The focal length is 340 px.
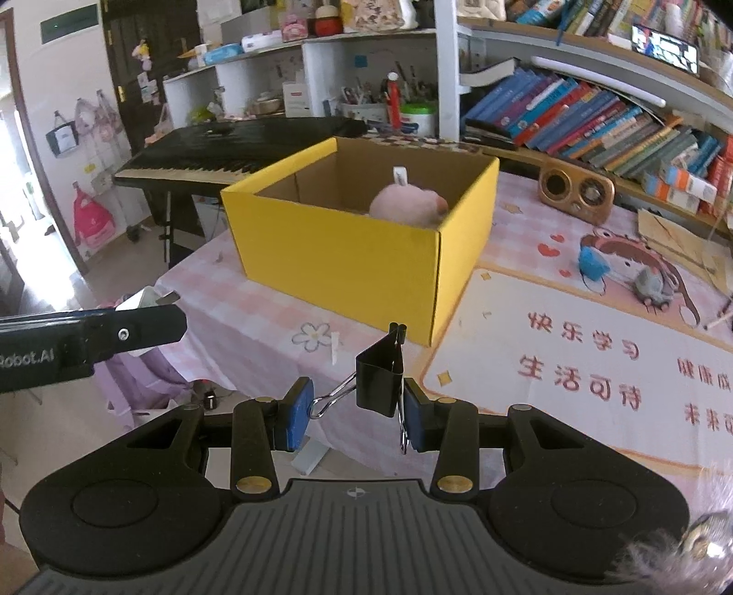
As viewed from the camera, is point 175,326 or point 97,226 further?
point 97,226

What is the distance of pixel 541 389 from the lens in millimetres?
257

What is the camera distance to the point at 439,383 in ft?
0.905

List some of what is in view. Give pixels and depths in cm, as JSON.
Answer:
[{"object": "single yellow cardboard box", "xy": [348, 256], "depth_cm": 28.6}]

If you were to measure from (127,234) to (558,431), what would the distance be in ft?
9.472

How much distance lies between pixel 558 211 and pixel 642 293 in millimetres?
237

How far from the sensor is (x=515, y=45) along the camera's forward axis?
619 mm

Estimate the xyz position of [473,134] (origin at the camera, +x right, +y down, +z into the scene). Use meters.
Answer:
(0.271, -0.381, 0.669)

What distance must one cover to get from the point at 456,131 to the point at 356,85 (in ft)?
1.615

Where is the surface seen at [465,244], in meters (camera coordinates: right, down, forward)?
(0.105, -0.056, 0.307)

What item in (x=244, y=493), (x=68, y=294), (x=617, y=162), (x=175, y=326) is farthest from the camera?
(x=68, y=294)

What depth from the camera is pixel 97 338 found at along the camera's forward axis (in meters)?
0.104

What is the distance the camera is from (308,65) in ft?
2.538

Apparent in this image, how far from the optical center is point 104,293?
176.0 cm

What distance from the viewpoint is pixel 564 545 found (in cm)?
3.6

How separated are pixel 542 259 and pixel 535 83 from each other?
1.536 ft

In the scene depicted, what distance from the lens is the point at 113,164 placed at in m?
1.882

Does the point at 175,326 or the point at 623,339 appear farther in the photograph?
the point at 623,339
